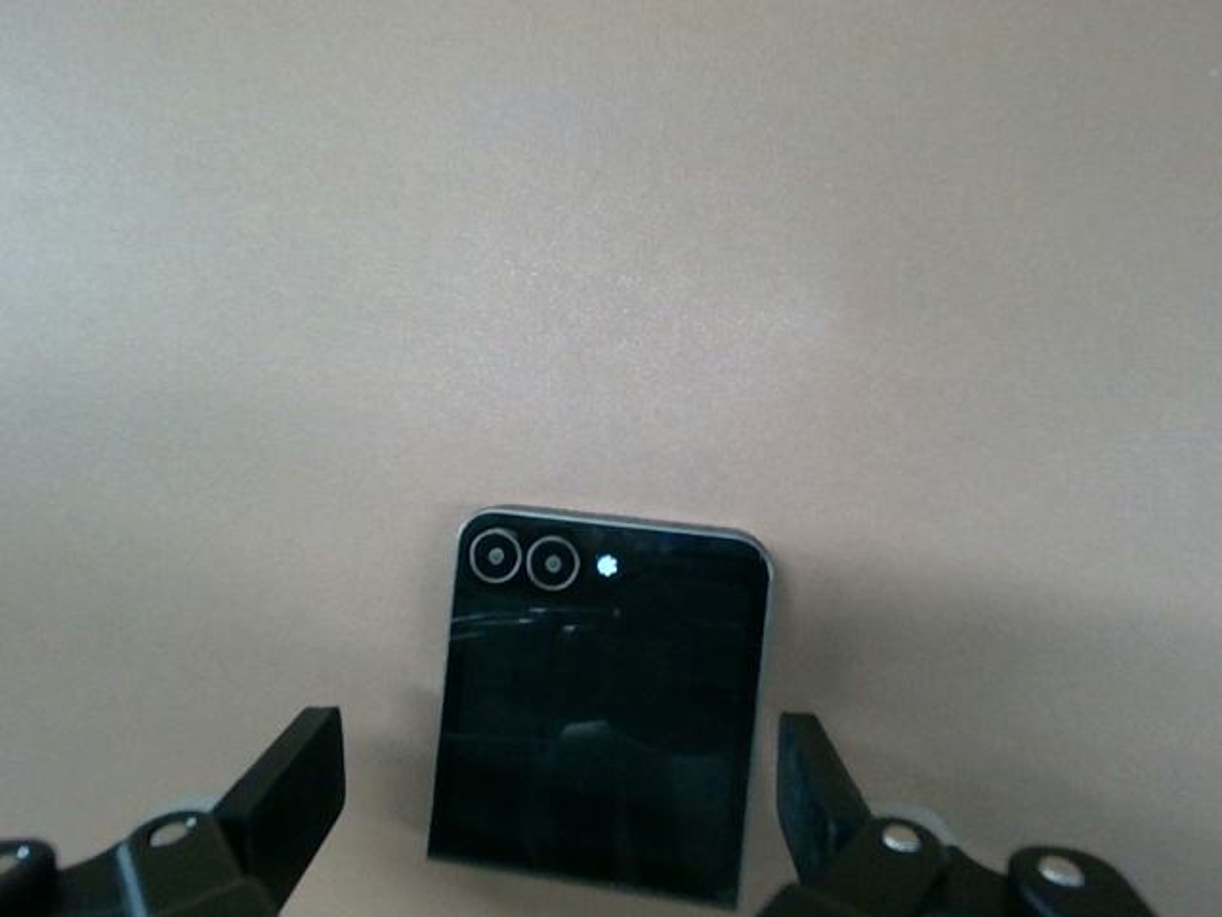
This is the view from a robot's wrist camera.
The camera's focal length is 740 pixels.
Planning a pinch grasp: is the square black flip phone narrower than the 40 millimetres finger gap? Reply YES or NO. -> NO
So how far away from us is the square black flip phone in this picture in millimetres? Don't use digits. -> one hundred sixty-nine millimetres
